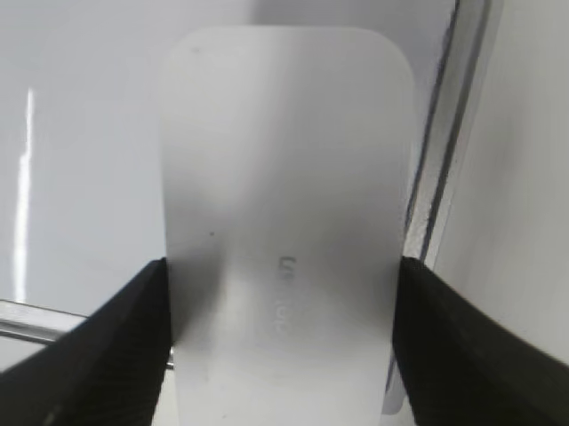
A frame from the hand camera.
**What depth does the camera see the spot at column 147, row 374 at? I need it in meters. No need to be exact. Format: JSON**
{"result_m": 0.10}

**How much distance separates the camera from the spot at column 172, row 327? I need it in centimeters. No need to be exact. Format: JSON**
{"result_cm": 11}

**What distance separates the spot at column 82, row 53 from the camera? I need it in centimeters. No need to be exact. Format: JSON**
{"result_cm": 20}

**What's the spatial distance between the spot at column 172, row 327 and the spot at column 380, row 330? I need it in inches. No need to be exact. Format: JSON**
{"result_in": 2}

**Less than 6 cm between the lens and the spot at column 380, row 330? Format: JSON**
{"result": false}

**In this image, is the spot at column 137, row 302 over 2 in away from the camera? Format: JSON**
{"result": true}

